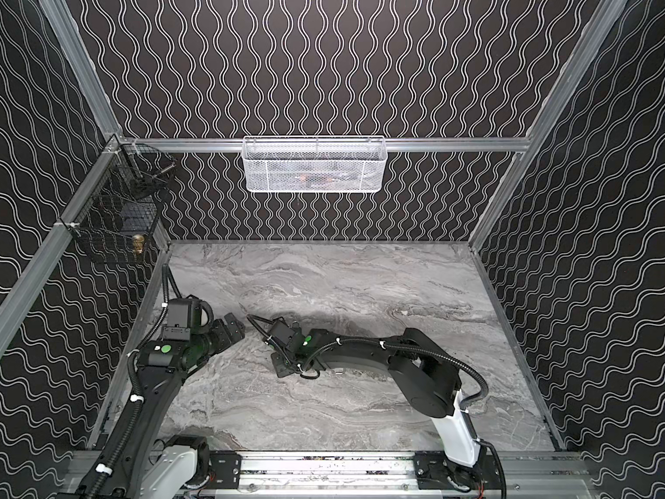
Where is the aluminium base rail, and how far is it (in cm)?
(554, 475), 76.9 cm
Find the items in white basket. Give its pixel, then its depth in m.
(300, 177), 0.975 m
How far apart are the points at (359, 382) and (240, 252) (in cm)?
61.5
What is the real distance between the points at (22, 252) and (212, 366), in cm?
50.8
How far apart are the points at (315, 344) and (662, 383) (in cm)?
63.1
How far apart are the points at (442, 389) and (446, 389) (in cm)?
0.8
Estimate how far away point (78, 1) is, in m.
0.71
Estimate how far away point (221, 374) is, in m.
0.91
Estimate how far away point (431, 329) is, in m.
1.00
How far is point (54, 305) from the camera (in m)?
0.72
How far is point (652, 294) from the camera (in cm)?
60.7
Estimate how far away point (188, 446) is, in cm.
65.0
